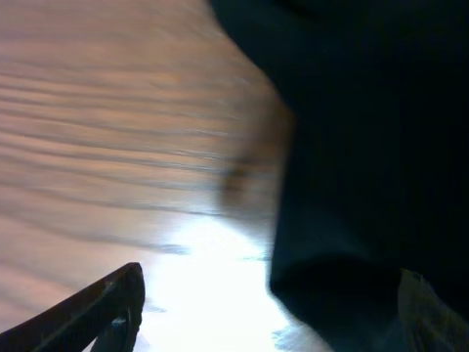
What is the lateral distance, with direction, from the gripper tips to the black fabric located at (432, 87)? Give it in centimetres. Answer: right: 5.6 cm
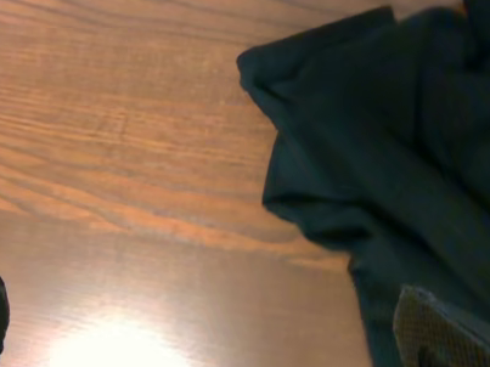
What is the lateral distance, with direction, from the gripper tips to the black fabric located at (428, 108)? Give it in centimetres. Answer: right: 18.5 cm
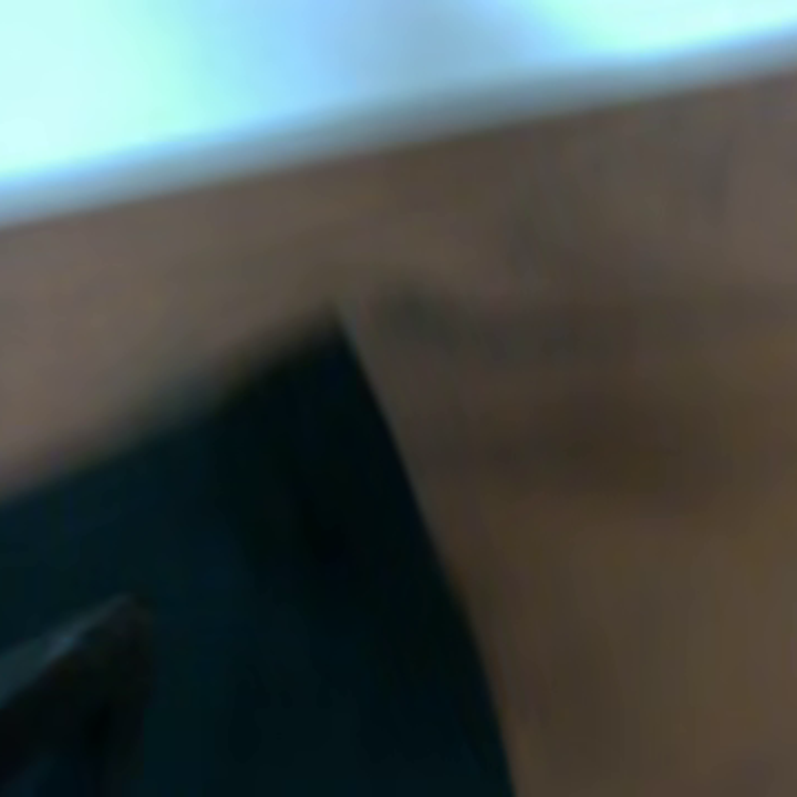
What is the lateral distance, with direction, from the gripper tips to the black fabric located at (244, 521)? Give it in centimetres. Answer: left: 6.9 cm
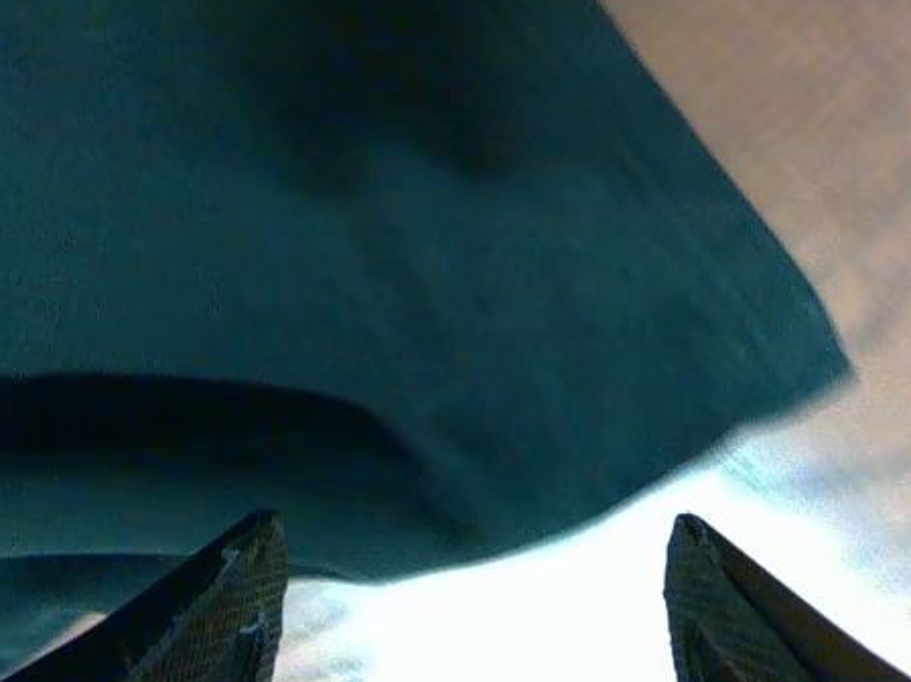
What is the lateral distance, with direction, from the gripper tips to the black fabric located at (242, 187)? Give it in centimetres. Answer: left: 6.1 cm
